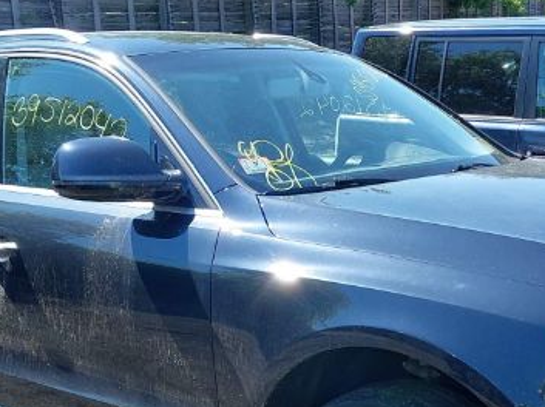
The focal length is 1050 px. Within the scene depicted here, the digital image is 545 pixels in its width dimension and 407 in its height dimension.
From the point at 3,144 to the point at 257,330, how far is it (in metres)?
1.52

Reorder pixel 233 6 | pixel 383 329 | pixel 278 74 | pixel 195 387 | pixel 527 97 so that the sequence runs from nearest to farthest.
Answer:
pixel 383 329, pixel 195 387, pixel 278 74, pixel 527 97, pixel 233 6

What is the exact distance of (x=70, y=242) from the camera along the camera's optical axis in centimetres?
367

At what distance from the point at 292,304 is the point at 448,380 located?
506mm

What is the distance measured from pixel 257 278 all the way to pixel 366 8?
857 inches

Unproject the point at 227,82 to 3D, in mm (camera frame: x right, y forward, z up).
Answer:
(-160, 3883, 436)

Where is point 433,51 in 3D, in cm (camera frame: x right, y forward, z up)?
(110, 723, 103)

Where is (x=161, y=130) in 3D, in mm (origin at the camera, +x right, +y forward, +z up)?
(-369, 3565, 241)

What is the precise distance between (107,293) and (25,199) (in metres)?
0.60

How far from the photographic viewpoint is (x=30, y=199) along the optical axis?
389 cm

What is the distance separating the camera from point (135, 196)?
3395mm

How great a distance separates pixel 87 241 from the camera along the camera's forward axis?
3.63 metres

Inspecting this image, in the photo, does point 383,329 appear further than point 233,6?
No

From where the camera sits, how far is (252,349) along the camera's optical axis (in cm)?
312

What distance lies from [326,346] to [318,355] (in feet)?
0.20

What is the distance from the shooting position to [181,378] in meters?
3.35

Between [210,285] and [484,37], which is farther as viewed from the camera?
[484,37]

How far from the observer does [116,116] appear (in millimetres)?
3748

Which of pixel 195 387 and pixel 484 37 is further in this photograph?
pixel 484 37

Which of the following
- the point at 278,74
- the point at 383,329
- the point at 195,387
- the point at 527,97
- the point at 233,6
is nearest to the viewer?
the point at 383,329

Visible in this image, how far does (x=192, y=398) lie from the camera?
10.9 feet

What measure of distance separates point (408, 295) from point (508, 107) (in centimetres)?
421

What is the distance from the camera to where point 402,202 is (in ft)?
10.7
